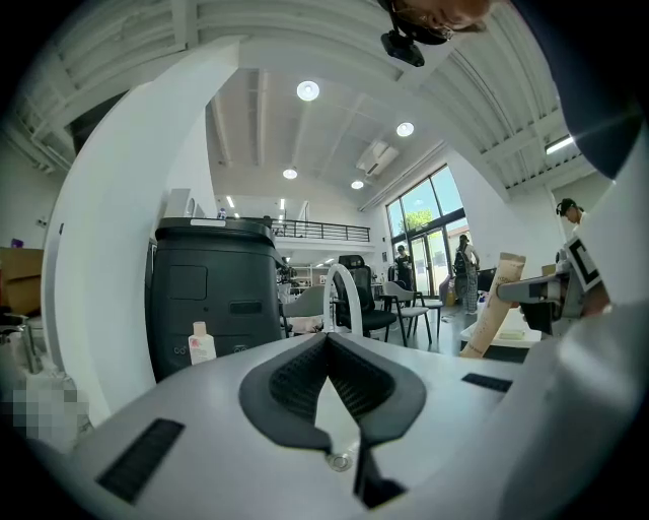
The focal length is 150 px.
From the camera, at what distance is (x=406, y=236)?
5.582 meters

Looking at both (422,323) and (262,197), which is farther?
(262,197)

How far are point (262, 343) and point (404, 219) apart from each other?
654.6cm

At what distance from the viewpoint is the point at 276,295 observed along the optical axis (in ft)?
2.110

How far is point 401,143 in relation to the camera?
4.249 m

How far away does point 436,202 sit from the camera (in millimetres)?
4313

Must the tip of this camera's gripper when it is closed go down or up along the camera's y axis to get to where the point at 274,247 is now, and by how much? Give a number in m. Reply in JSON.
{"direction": "up", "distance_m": 0.112}

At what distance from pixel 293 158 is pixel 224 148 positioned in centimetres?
260.5

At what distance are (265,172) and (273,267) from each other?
6493mm

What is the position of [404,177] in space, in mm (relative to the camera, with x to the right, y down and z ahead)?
(2936, -3049, 4864)

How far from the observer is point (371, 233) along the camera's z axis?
719.4cm

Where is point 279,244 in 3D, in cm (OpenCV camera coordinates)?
(-171.2, -60.5, 570.5)

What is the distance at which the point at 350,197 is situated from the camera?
6.909 metres

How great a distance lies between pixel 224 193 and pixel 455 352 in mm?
7518

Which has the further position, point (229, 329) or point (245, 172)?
point (245, 172)

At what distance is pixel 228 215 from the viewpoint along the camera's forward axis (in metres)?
5.488

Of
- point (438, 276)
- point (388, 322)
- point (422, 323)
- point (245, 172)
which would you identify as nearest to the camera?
point (388, 322)

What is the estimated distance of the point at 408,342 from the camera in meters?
1.661

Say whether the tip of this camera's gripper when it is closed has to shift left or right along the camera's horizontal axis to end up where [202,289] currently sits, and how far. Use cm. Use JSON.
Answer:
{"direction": "left", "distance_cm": 43.9}

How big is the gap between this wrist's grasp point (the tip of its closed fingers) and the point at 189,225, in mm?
587

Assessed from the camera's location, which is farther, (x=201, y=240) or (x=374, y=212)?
(x=374, y=212)

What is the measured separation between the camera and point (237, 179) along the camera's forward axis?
5.229 meters

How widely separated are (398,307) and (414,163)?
16.750 ft

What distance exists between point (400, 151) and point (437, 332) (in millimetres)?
5803

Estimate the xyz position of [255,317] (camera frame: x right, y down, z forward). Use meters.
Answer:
(-0.260, 0.216, 0.529)

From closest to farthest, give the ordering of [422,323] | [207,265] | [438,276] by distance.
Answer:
[207,265]
[422,323]
[438,276]

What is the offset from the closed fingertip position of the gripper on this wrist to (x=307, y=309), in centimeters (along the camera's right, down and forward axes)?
(-14.9, 37.0, 117.0)
